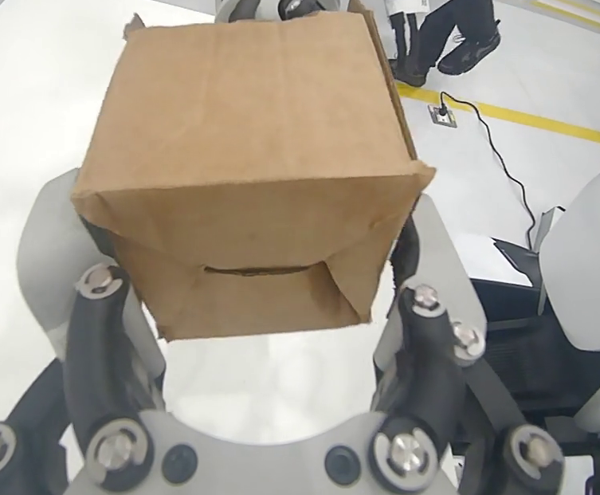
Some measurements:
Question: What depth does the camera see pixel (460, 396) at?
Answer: 7.9 cm

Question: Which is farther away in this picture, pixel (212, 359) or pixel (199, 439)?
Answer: Pixel (212, 359)

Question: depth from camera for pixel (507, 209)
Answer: 152.9 cm

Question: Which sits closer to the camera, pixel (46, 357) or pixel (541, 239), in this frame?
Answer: Pixel (46, 357)

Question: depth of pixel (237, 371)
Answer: 34.8 cm

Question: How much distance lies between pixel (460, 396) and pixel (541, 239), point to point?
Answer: 158.7 cm

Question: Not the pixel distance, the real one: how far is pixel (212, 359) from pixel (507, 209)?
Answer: 149.6 cm

